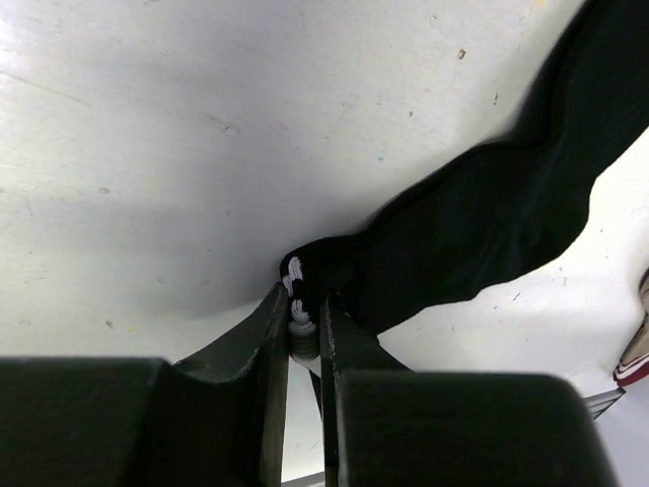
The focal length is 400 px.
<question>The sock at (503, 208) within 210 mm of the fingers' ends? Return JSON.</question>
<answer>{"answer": true}</answer>
